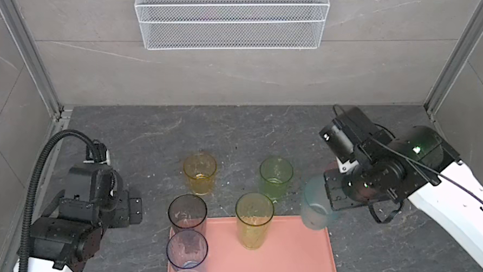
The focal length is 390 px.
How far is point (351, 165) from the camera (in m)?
0.60
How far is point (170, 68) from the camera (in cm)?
117.1
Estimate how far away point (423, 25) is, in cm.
106.5
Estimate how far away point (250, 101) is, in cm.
126.4
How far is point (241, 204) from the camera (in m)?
0.86
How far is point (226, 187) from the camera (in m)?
1.05
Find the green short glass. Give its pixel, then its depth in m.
(274, 177), 1.044 m
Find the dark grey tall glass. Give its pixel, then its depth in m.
(190, 211), 0.812 m
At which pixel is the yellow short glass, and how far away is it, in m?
(201, 180), 0.972 m
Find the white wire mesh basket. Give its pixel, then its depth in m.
(168, 20), 0.903 m
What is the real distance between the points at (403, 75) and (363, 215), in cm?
47.2
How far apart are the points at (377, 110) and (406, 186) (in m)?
0.80
